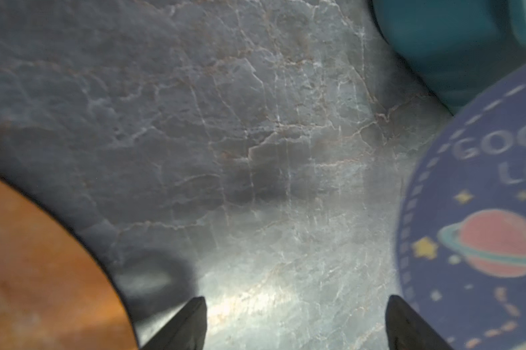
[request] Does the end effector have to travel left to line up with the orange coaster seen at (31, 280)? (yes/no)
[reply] Yes.
